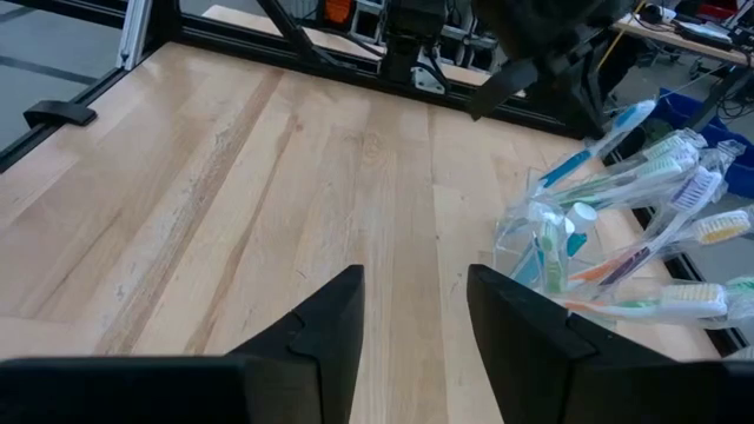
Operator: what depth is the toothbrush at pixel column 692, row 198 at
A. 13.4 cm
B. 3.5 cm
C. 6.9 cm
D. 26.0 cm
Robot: D
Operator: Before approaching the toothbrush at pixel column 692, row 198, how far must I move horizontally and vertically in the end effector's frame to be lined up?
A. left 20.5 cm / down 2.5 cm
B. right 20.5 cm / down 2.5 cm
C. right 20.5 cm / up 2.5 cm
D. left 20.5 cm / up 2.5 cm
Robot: B
